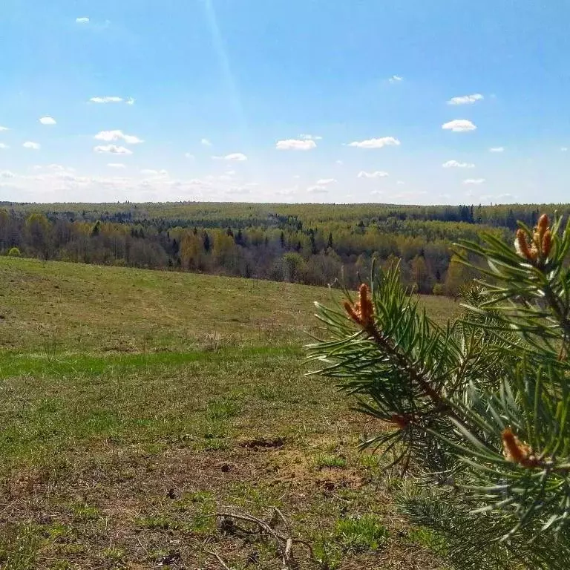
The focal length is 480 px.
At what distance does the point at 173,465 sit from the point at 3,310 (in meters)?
15.8

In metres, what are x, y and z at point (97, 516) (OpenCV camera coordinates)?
(-1.76, 2.18, 4.55)

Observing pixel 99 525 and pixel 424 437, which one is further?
pixel 99 525

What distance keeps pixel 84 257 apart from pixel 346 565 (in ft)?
196

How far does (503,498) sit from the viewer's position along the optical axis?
2.64ft

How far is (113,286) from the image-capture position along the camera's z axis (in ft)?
87.9

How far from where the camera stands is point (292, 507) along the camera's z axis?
481 cm

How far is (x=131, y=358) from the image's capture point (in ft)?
42.7

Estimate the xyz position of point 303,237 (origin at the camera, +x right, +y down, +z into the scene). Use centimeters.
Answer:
(298, -754, 7606)

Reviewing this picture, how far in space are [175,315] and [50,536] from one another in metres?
17.7

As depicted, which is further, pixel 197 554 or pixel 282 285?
pixel 282 285

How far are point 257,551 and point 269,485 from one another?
1290 mm

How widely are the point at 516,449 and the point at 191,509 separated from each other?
4705 mm

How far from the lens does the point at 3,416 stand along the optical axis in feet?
25.5

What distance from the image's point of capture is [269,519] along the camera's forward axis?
4.48 m

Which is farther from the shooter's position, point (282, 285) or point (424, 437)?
point (282, 285)

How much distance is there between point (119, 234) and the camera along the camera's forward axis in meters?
65.2

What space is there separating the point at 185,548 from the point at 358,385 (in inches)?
153

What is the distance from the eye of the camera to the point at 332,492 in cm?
516

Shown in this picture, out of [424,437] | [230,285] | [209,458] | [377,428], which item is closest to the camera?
[424,437]

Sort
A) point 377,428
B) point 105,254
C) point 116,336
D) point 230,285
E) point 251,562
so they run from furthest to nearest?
point 105,254 → point 230,285 → point 116,336 → point 377,428 → point 251,562

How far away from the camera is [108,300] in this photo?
2336 cm

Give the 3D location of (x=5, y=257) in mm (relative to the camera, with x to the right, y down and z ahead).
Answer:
(-17212, -1714, 29750)
